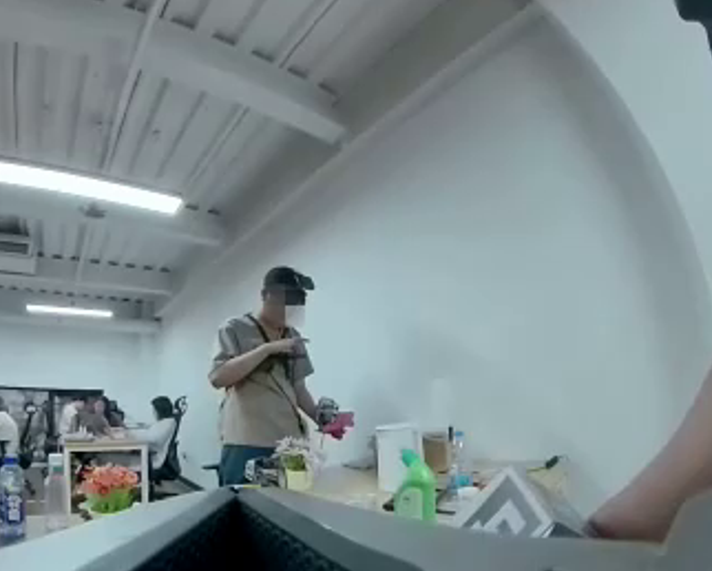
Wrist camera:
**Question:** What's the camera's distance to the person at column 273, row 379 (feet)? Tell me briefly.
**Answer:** From the viewpoint of this photo, the person at column 273, row 379 is 4.5 ft away.

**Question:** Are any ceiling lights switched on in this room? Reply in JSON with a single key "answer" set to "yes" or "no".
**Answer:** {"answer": "yes"}

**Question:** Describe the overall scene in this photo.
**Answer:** The photo shows an indoor workspace with pale walls and a white beamed ceiling. A person in a short-sleeved top stands near a table cluttered with various items, and other people sit around a table in the background. A dark-edged object fills part of the foreground at the bottom.

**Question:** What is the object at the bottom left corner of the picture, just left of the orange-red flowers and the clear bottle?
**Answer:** It is a plastic bottle with a blue label.

